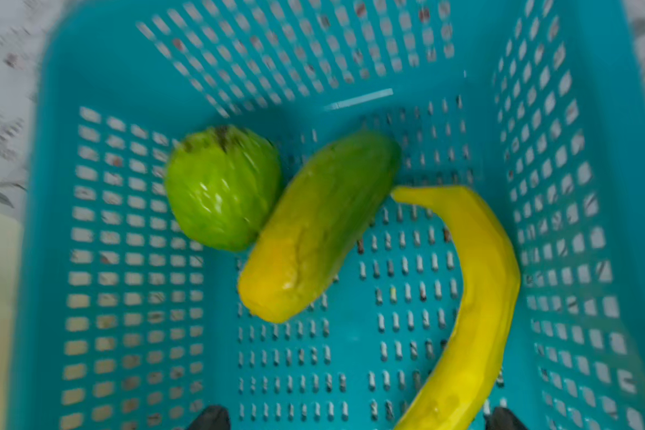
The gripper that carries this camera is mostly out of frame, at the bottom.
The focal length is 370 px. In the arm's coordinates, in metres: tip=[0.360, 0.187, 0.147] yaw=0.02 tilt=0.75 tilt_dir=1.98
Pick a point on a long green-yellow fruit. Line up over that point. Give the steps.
Long green-yellow fruit: pixel (452, 395)
Where the gripper would land: (430, 358)
Gap right in the image ≈ 0.015 m
Gap up in the image ≈ -0.011 m
Image right, in the arm's axes = (cos(yaw), sin(yaw)) = (cos(0.02), sin(0.02)) = (1.000, 0.020)
Image up, in the arm's axes = (-sin(yaw), cos(yaw)) = (-0.020, 1.000)
Move = gap right × image right + gap up × image up = 0.015 × (1.000, 0.020) + (-0.011) × (-0.020, 1.000) = (0.015, -0.011) m
New position = tip + move = (0.360, 0.187) + (0.015, -0.011) = (0.375, 0.176) m
Length of the move = √(0.015² + (-0.011)²) = 0.019 m
Lined up before the move (within 0.02 m)? 0.019 < 0.02, so yes
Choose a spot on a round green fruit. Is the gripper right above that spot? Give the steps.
Round green fruit: pixel (223, 168)
Where the gripper would land: (430, 358)
Gap right in the image ≈ -0.093 m
Gap up in the image ≈ 0.096 m
Image right, in the arm's axes = (cos(yaw), sin(yaw)) = (cos(0.02), sin(0.02)) = (1.000, 0.020)
Image up, in the arm's axes = (-sin(yaw), cos(yaw)) = (-0.020, 1.000)
Move = gap right × image right + gap up × image up = -0.093 × (1.000, 0.020) + 0.096 × (-0.020, 1.000) = (-0.095, 0.094) m
New position = tip + move = (0.360, 0.187) + (-0.095, 0.094) = (0.265, 0.281) m
Length of the move = √((-0.095)² + 0.094²) = 0.134 m
Lined up (within 0.02 m)? 0.134 ≥ 0.02, so no
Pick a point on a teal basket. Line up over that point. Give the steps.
Teal basket: pixel (423, 16)
Where the gripper would land: (430, 358)
Gap right in the image ≈ 0.012 m
Gap up in the image ≈ 0.172 m
Image right, in the arm's axes = (cos(yaw), sin(yaw)) = (cos(0.02), sin(0.02)) = (1.000, 0.020)
Image up, in the arm's axes = (-sin(yaw), cos(yaw)) = (-0.020, 1.000)
Move = gap right × image right + gap up × image up = 0.012 × (1.000, 0.020) + 0.172 × (-0.020, 1.000) = (0.009, 0.172) m
New position = tip + move = (0.360, 0.187) + (0.009, 0.172) = (0.369, 0.359) m
Length of the move = √(0.009² + 0.172²) = 0.172 m
Lined up before the move (within 0.02 m)? 0.172 ≥ 0.02, so no
